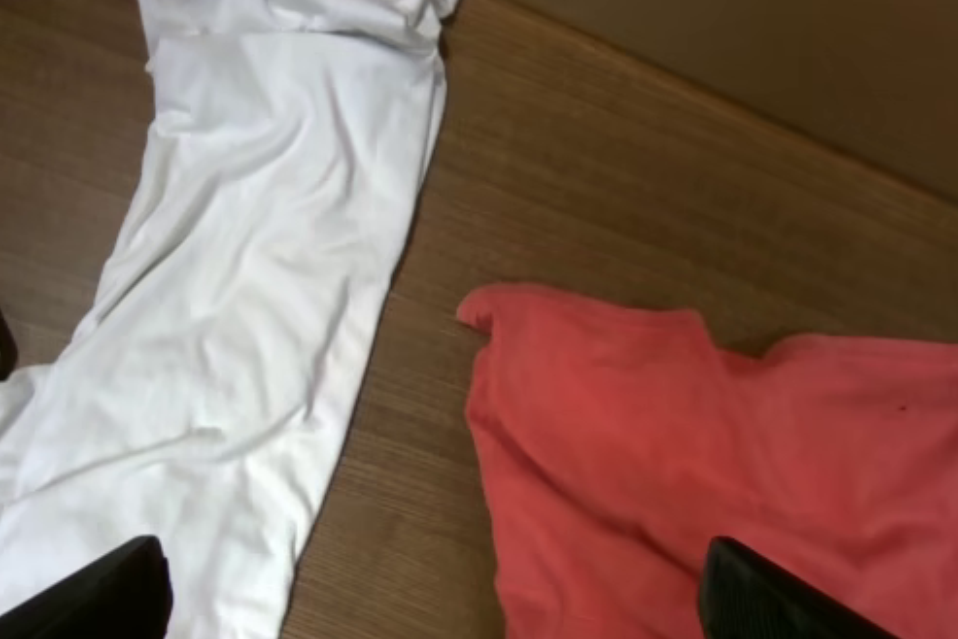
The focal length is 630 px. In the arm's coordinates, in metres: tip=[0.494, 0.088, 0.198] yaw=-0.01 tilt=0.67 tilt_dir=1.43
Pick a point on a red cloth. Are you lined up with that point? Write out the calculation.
Red cloth: at (852, 451)
Where the gripper would land if lowered vertically: (391, 507)
Error right in the picture ≈ 0.239 m
Error up in the picture ≈ 0.028 m
Picture right, in the arm's axes = (cos(yaw), sin(yaw)) = (cos(-0.01), sin(-0.01)) = (1.000, -0.010)
Picture up, in the arm's axes = (-sin(yaw), cos(yaw)) = (0.010, 1.000)
Move = error right × picture right + error up × picture up = 0.239 × (1.000, -0.010) + 0.028 × (0.010, 1.000) = (0.239, 0.026) m
New position = tip + move = (0.494, 0.088) + (0.239, 0.026) = (0.733, 0.114) m
Distance to move = √(0.239² + 0.026²) = 0.240 m
Lined up (within 0.02 m)? 0.240 ≥ 0.02, so no
